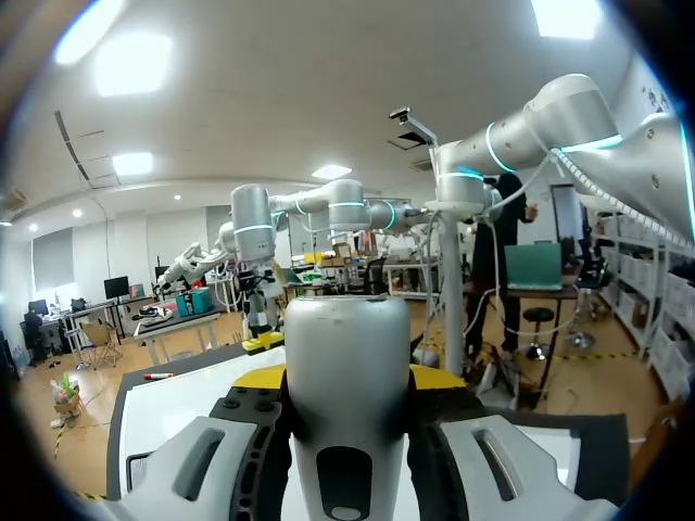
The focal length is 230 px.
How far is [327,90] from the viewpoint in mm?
1759

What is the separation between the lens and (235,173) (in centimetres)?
339.6

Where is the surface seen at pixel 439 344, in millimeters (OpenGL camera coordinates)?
(868, -760, -2119)

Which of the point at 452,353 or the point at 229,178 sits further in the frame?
the point at 229,178

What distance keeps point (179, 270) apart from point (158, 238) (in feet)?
11.930

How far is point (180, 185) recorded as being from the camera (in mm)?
2860

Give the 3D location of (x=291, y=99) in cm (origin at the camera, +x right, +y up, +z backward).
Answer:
(-62.6, 173.1, -180.6)

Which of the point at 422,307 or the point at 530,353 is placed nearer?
the point at 530,353

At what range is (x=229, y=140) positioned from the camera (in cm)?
230.2

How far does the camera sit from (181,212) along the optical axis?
13.058 ft

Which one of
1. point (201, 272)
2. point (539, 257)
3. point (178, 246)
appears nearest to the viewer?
point (539, 257)

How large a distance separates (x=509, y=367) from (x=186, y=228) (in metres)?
5.700

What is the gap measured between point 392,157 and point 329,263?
2.430 m

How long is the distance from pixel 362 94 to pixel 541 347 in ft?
9.938

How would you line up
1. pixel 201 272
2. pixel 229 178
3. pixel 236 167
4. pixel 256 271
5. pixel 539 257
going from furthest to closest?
pixel 229 178 → pixel 236 167 → pixel 201 272 → pixel 539 257 → pixel 256 271

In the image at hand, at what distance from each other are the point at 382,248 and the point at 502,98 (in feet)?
9.629

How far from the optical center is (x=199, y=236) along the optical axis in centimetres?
432.5

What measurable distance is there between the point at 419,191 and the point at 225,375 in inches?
203.86

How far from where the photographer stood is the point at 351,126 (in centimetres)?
258.3

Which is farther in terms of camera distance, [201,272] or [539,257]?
[201,272]

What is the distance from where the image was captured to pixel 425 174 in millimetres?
4701

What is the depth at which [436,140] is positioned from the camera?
3.032 feet

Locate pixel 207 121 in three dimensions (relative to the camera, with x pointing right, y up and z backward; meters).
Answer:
(-1.579, 1.616, -1.733)
